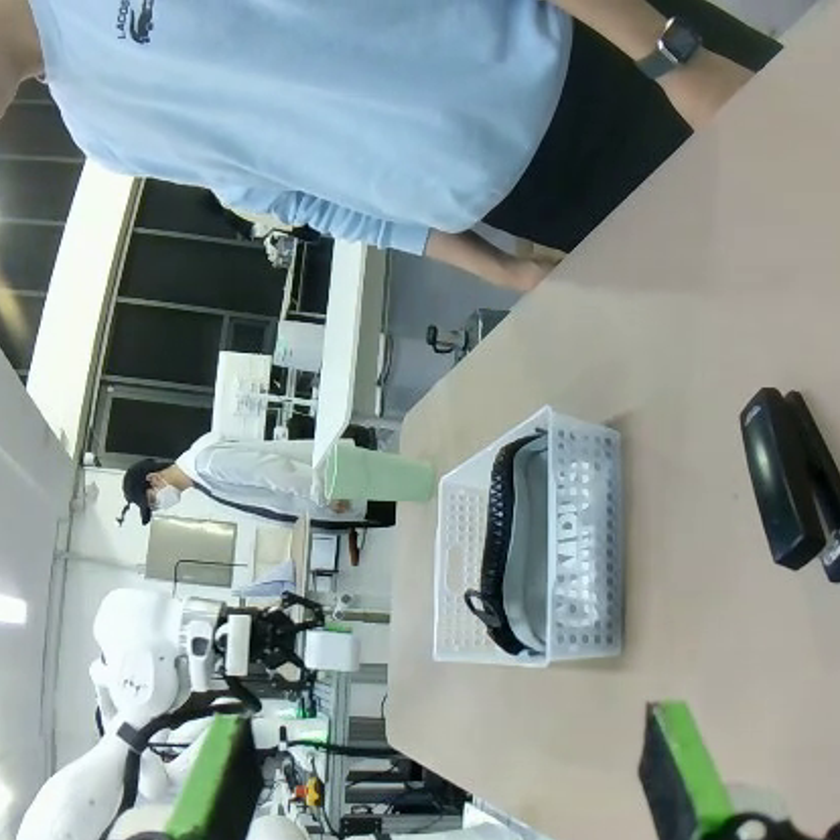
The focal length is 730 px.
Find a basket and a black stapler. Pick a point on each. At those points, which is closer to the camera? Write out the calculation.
Basket: at (583, 544), depth ≈ 58.6 cm
Black stapler: at (804, 504), depth ≈ 34.8 cm
Depths: 34.8 < 58.6
Closer to the camera: black stapler
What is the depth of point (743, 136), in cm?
46.3
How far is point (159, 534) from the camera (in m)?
4.67
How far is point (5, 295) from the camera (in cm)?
422.3
